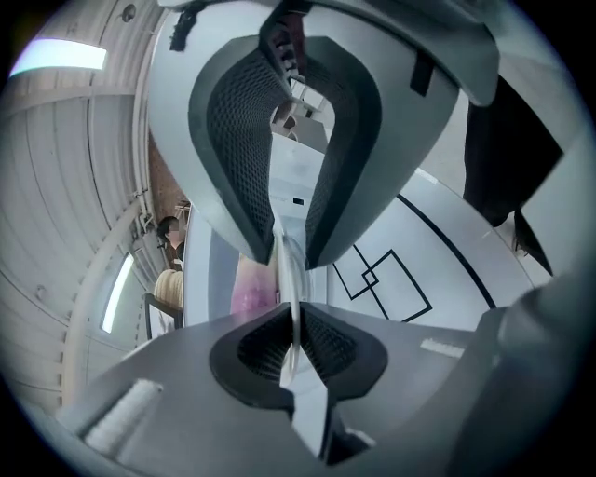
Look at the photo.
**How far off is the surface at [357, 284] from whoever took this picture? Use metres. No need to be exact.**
Roughly 0.25 metres.

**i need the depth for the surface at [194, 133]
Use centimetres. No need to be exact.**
Roughly 4 centimetres.

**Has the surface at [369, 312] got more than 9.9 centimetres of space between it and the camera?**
Yep.

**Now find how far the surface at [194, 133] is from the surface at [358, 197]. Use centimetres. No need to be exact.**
Roughly 8 centimetres.

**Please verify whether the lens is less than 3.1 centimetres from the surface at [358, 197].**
Nope.

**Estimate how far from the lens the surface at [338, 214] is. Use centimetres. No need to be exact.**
Roughly 7 centimetres.

